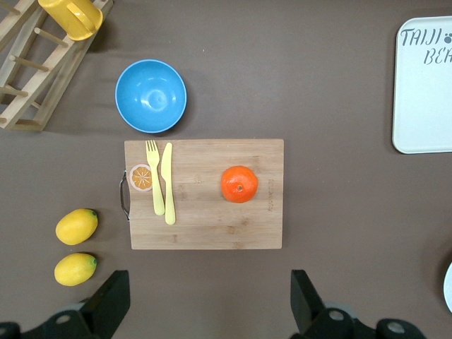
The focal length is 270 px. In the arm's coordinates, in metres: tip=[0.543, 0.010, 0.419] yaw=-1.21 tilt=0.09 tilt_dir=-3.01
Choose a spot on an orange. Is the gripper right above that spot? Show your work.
Orange: pixel (239, 179)
Spot straight below the gripper: (227, 170)
Offset right in the picture ≈ 0.023 m
Offset up in the picture ≈ -0.014 m
Picture right, in the arm's axes = (cos(yaw), sin(yaw)) = (cos(-1.21), sin(-1.21)) = (0.353, -0.936)
Picture up, in the arm's axes = (-sin(yaw), cos(yaw)) = (0.936, 0.353)
Move = offset right × picture right + offset up × picture up = 0.023 × (0.353, -0.936) + (-0.014) × (0.936, 0.353) = (-0.005, -0.026) m
Target = tip + move = (0.543, 0.010) + (-0.005, -0.026) = (0.538, -0.016) m
Distance to move = √((-0.005)² + (-0.026)²) = 0.026 m
Lined up (within 0.02 m)? 0.026 ≥ 0.02, so no
